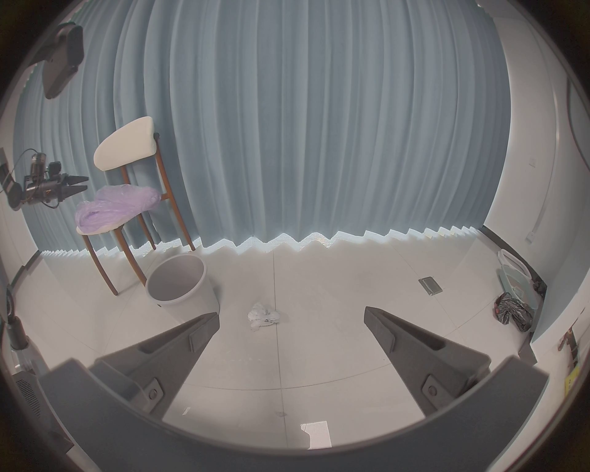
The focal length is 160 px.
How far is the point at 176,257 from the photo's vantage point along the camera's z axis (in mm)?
521

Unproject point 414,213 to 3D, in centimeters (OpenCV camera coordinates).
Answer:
(82.0, -16.6, 93.9)

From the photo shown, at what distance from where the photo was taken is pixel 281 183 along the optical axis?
0.815m

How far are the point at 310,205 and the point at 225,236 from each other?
0.559 m

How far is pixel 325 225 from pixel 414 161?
2.214 ft

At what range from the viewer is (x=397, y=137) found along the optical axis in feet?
2.192

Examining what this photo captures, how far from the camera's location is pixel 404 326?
6.1 centimetres

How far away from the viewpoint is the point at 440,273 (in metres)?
0.727

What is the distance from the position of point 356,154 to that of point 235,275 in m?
0.866

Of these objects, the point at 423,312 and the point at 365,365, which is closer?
the point at 365,365

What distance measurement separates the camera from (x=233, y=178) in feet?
2.426

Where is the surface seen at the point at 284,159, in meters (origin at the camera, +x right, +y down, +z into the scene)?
(-0.055, -0.382, 0.739)

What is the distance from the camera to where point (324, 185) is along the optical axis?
2.690 ft

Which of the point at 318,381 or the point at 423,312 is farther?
the point at 423,312

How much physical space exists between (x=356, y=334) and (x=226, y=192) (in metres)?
0.838

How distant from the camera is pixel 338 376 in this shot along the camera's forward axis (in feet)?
1.301

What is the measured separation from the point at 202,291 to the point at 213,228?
53.8 cm

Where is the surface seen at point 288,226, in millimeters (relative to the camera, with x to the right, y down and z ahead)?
(-43, -64, 944)

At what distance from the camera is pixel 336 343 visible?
0.494 meters

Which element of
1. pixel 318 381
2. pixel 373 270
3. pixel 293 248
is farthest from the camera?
pixel 293 248

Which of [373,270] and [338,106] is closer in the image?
[338,106]

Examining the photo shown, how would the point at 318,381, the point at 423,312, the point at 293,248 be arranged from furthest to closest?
the point at 293,248, the point at 423,312, the point at 318,381

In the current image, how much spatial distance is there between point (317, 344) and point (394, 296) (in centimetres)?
41.9
